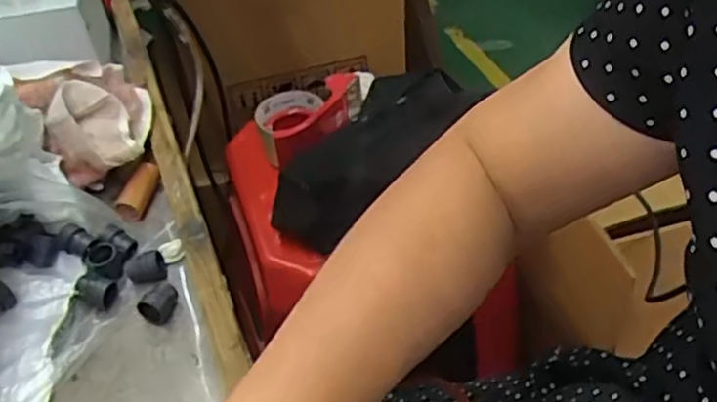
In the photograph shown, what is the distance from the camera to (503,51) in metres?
1.990

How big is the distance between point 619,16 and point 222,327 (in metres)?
0.285

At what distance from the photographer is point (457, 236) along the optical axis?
0.342m

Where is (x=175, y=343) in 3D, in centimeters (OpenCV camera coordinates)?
(-12.3, 9.6, 46.9)

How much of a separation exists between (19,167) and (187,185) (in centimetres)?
11.8

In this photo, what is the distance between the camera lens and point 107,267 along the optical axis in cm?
48.8

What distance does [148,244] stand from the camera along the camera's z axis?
0.521 m

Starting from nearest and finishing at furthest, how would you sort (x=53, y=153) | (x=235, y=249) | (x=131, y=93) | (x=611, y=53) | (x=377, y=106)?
(x=611, y=53), (x=53, y=153), (x=131, y=93), (x=377, y=106), (x=235, y=249)

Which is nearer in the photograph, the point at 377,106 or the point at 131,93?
the point at 131,93

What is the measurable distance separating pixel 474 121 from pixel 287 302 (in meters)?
0.438

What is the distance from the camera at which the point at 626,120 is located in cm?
30.4

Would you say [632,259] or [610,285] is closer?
[632,259]

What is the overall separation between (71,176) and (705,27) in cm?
46.9

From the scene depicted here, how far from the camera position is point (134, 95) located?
0.609 m

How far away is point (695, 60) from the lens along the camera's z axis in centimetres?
22.1

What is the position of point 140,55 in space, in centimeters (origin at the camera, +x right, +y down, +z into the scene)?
(-21.2, -14.2, 67.6)

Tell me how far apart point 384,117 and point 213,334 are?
33.1cm

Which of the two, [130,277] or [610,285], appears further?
[610,285]

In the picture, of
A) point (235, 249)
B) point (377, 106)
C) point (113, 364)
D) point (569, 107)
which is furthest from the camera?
point (235, 249)

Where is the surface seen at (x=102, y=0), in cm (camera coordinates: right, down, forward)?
(-26.9, -21.1, 73.1)

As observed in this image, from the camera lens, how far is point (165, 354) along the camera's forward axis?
1.524 feet

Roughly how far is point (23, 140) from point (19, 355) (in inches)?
6.62

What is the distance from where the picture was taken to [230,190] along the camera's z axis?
3.355ft
